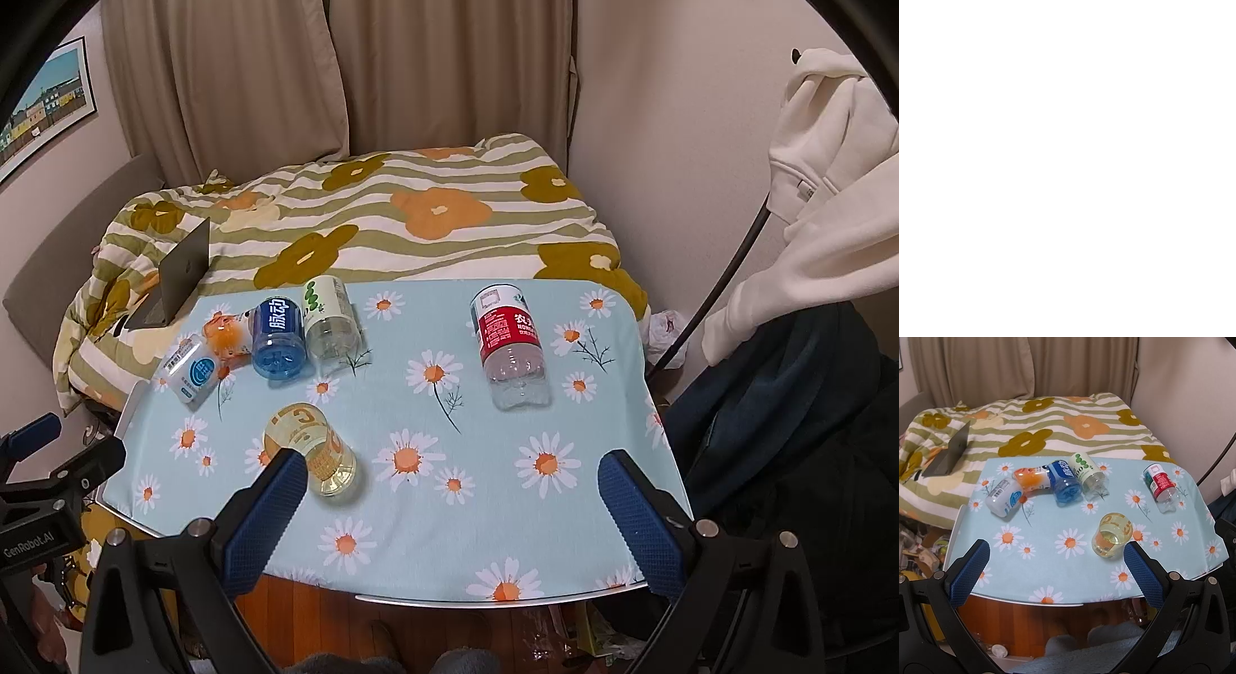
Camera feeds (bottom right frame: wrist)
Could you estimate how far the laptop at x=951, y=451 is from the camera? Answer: around 59.4 cm
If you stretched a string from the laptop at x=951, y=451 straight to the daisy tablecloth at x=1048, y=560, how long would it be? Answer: around 70.7 cm
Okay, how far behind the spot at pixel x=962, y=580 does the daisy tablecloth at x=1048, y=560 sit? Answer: around 23.5 cm
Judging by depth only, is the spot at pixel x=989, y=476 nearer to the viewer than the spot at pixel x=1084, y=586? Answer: no
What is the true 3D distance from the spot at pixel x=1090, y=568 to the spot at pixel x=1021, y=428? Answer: around 91.8 cm
